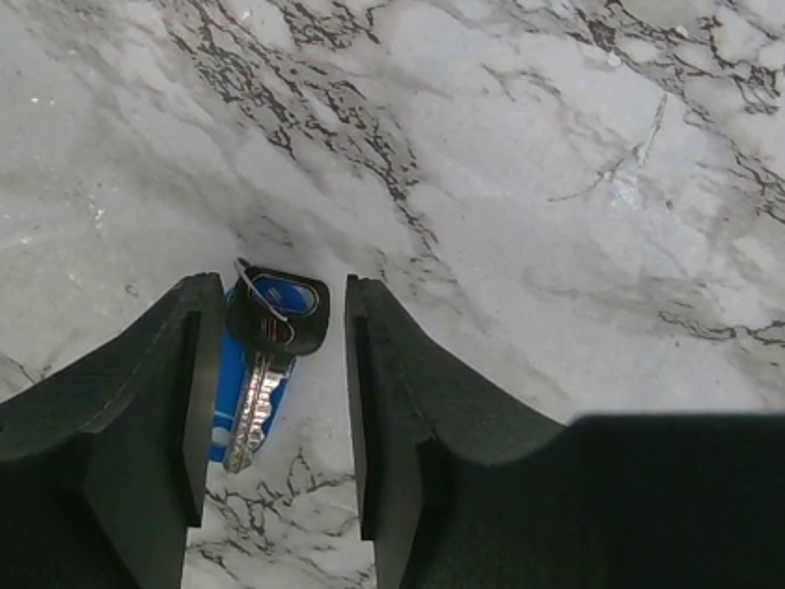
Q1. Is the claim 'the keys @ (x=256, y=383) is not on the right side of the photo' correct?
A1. yes

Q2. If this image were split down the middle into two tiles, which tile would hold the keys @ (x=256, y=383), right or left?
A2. left

